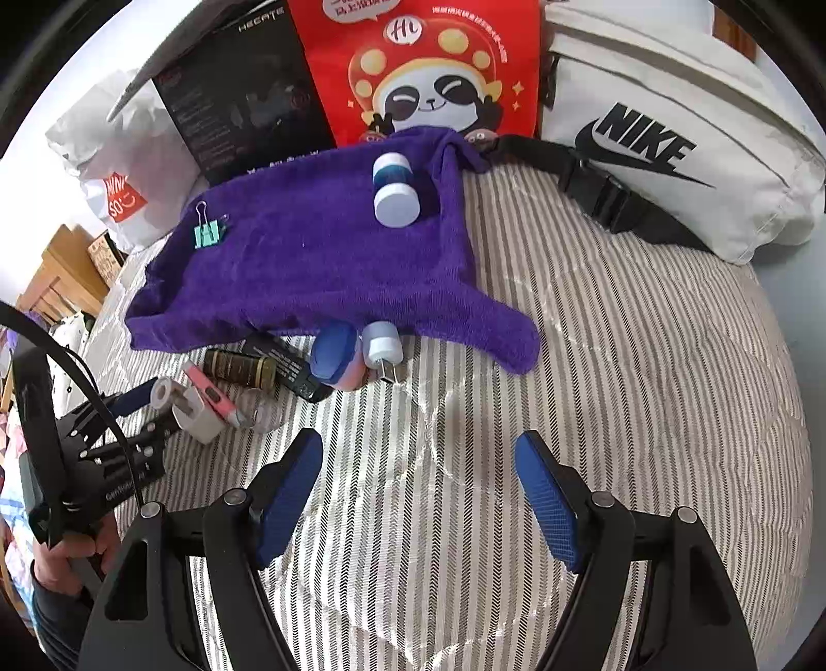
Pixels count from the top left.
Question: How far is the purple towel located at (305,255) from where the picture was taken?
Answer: Around 25.0 cm.

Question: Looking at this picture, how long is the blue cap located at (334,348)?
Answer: Around 3.5 cm.

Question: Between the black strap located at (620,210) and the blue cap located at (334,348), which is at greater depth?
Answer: The black strap.

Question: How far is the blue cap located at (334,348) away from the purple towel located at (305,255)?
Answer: Around 12.6 cm.

